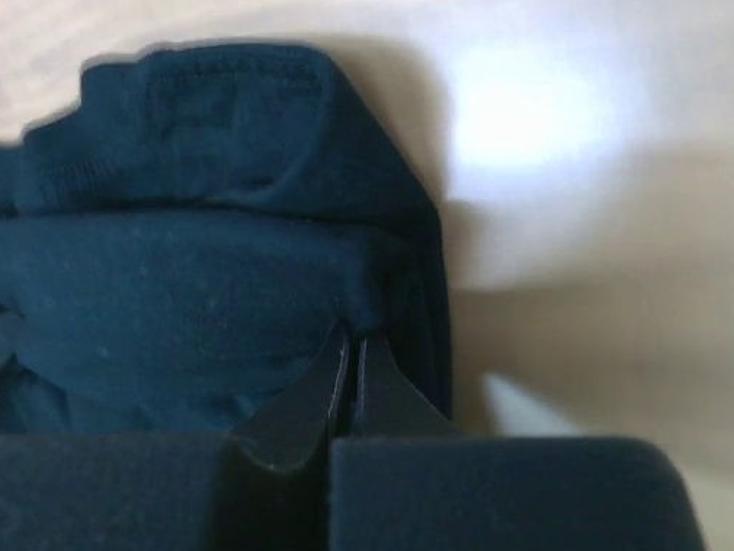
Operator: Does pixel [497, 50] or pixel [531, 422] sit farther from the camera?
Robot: pixel [531, 422]
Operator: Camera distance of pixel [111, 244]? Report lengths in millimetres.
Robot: 175 mm
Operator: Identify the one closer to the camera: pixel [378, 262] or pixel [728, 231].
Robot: pixel [728, 231]
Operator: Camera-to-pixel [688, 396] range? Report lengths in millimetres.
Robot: 116 mm
